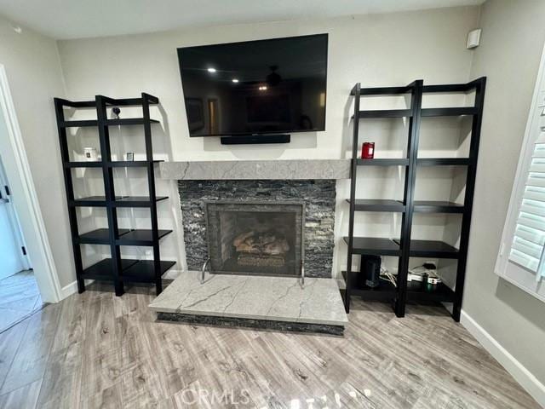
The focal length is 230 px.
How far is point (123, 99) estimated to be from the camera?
2164 mm

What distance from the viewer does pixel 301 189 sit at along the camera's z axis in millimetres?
2164

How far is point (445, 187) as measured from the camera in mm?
2031

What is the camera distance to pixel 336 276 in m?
2.31

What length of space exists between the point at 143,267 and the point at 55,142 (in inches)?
57.0

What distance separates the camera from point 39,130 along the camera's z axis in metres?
2.03

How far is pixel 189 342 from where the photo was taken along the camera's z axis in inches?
67.5

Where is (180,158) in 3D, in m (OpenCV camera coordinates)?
(-0.91, -0.45, 2.26)

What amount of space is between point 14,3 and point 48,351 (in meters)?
2.51

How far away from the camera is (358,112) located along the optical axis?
5.65 ft

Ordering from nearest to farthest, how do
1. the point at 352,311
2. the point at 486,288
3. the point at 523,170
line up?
the point at 523,170 < the point at 486,288 < the point at 352,311

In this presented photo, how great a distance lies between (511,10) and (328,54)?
1160 mm

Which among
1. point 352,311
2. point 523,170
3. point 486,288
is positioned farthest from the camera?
point 352,311

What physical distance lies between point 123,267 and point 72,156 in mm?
1248

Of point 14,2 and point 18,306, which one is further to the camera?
point 18,306

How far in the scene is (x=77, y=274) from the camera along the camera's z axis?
7.64 feet

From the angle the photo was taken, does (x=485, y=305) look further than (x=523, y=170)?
Yes

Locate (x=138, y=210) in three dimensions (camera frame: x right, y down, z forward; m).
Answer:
(-1.43, 0.07, 2.44)

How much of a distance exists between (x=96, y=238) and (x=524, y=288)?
334 centimetres

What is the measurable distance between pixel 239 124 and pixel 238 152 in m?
0.29

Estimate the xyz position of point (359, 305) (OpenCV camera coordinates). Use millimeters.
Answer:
(803, 928, 2105)

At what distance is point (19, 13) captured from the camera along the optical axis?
1.76 metres

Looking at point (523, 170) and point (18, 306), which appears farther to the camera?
point (18, 306)
